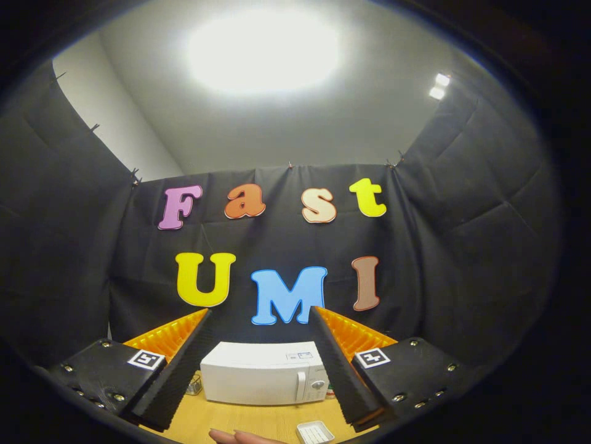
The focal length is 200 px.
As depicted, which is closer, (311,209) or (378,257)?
(378,257)

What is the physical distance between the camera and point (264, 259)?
2.938 ft

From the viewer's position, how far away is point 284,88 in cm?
171.8

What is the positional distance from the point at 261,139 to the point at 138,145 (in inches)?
59.26

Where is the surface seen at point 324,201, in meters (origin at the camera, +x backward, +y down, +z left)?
(-1.080, -0.124, -0.160)

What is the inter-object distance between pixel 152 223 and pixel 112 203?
32.2 centimetres

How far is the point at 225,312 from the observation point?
763mm

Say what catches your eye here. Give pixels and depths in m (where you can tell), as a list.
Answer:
- wooden table [257, 420]
- small white tray [314, 433]
- white microwave [263, 374]: 0.415 m

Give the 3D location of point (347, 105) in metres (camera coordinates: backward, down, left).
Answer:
(-1.943, -1.554, -0.678)

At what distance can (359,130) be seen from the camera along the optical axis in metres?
2.28

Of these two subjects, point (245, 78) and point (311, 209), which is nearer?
point (311, 209)

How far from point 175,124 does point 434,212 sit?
2.71 meters

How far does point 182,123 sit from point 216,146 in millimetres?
597

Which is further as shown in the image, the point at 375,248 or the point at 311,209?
the point at 311,209

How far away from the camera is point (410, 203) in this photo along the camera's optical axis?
1.04 metres

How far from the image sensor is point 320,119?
214.1 centimetres

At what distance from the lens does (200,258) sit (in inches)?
34.41

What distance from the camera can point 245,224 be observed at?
99.3 centimetres
